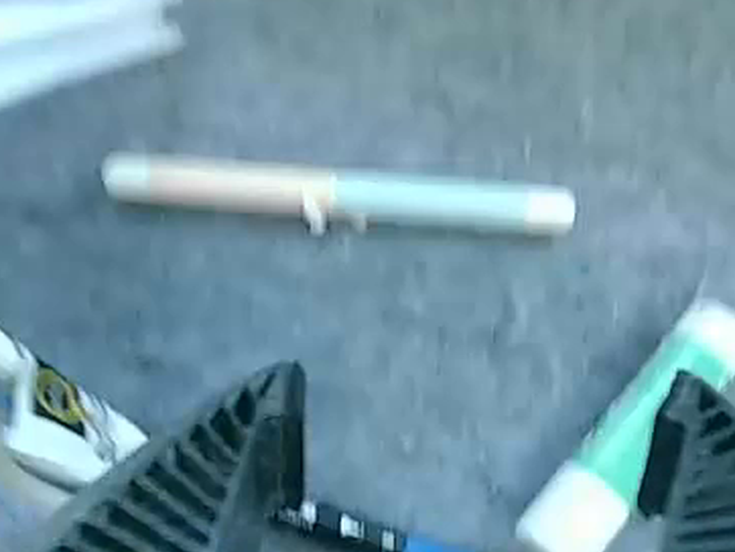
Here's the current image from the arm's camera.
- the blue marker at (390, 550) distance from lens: 233 mm
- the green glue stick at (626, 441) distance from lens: 232 mm
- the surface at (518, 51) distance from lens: 307 mm
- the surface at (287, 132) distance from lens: 295 mm
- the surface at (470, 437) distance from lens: 252 mm
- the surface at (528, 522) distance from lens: 230 mm
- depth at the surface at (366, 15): 318 mm
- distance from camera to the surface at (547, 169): 287 mm
